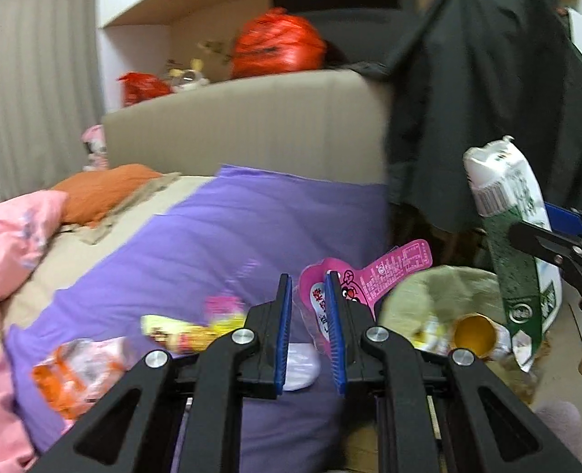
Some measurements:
Assess if the yellow wrapper @ <172, 331> is at a larger distance from the camera than the beige headboard @ <245, 125>. Answer yes or no.
No.
Which is closer to the camera if you compare the pink wrapper @ <368, 278> and the dark coat @ <491, 93>? Reply in plain English.
Comparing how far the pink wrapper @ <368, 278> and the dark coat @ <491, 93> are from the camera, the nearer is the pink wrapper.
Would point <351, 34> be farther from the viewpoint than the yellowish trash bag @ <436, 290>? Answer yes or no.
Yes.
Point <381, 80> is further than point <538, 168> by how much, in meters? Reply in plain English.
Point <381, 80> is more remote from the camera than point <538, 168> by 0.247 meters.
Next, the distance between the dark coat @ <491, 93> and point <370, 176>. (Unit: meters) Reply in plain English.
The dark coat @ <491, 93> and point <370, 176> are 0.437 meters apart.
Which has more distance from the camera: point <370, 176> or point <292, 408>? Reply in plain English.
Of the two, point <292, 408> and point <370, 176>, the farther is point <370, 176>.
